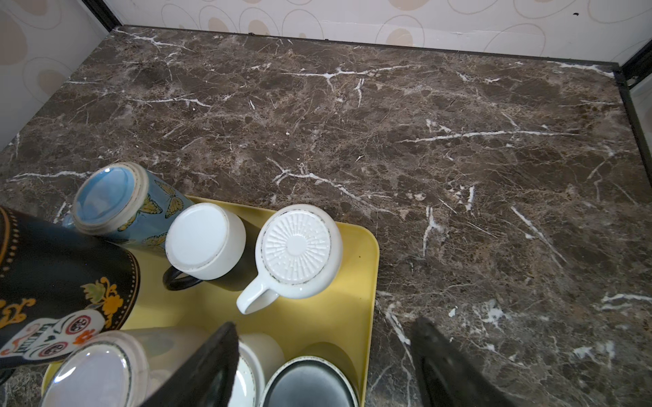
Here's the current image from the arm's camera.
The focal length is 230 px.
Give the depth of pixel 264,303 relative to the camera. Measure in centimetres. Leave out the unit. 26.2
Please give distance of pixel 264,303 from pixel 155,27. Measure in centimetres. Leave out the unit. 71.5
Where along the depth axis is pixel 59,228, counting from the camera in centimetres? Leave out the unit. 20.8
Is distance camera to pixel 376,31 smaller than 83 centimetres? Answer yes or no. Yes.
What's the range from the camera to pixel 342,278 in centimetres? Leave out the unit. 29.8
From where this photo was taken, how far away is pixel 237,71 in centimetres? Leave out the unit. 48.6
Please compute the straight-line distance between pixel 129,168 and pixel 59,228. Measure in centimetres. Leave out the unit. 7.9
